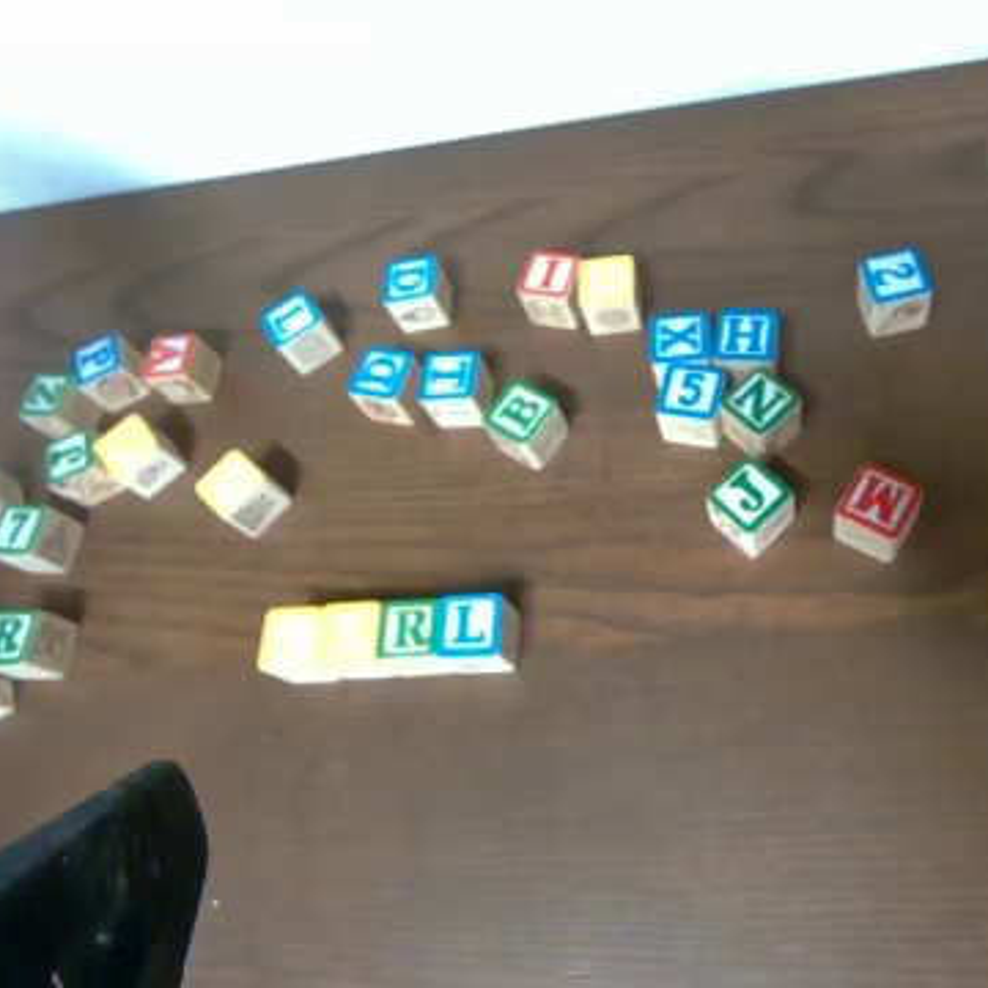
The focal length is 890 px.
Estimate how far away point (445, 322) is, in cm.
52.5
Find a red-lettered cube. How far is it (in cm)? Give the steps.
Pixel: (882, 503)
Edge pixels: (859, 548), (896, 474)
Size in pixels = √((896 − 859)² + (548 − 474)²) = 83 px
Physical size ≈ 3.7 cm
Distance = focal length × physical size / size in pixels = 890 × 3.7 / 83 = 39.7 cm
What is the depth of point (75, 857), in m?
0.075
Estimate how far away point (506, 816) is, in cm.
40.4
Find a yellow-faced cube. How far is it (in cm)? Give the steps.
Pixel: (240, 492)
Edge pixels: (214, 465), (271, 522)
Size in pixels = √((271 − 214)² + (522 − 465)²) = 81 px
Physical size ≈ 4.2 cm
Distance = focal length × physical size / size in pixels = 890 × 4.2 / 81 = 46.1 cm
